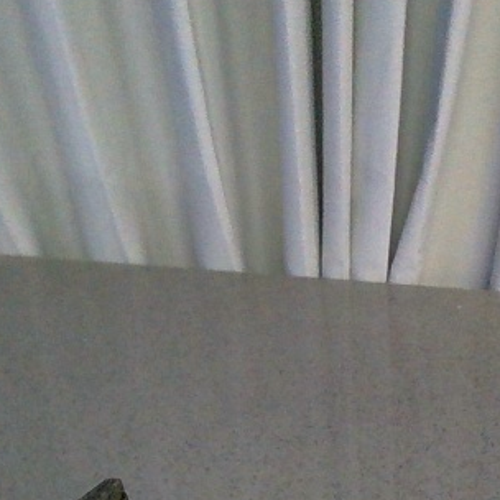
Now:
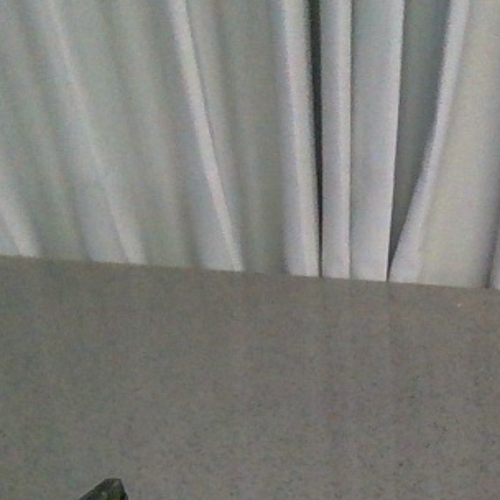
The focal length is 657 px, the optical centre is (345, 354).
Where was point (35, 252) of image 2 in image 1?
[34, 251]
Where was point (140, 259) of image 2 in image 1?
[140, 258]
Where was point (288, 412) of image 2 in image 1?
[288, 413]
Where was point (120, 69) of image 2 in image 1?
[121, 69]
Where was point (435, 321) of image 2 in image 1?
[434, 323]
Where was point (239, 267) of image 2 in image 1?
[239, 267]
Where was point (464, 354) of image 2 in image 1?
[464, 356]
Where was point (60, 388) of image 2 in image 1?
[59, 388]
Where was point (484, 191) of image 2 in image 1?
[484, 193]
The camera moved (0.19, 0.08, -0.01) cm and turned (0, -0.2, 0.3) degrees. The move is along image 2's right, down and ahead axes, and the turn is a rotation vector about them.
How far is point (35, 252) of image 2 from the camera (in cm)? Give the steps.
Match in image 1: (34, 251)
Lens distortion: small
With the camera's turn undone = (34, 251) rotated by (0, 0.2, -0.3) degrees = (36, 253)
Shift in x = 36 − 35 = 1 px, too small to triangulate
Depth ≈ 79.1 cm
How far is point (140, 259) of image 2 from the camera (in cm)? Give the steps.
Match in image 1: (140, 258)
Lens distortion: small
With the camera's turn undone = (140, 258) rotated by (0, 0.2, -0.3) degrees = (142, 259)
Shift in x = 142 − 140 = 2 px, too small to triangulate
Depth ≈ 76.3 cm
